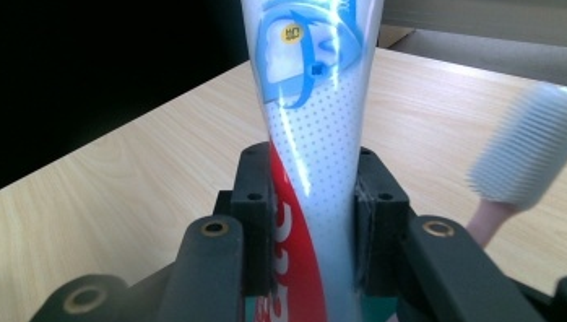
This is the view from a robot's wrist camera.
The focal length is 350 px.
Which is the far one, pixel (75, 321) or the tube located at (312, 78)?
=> The tube located at (312, 78) is more distant.
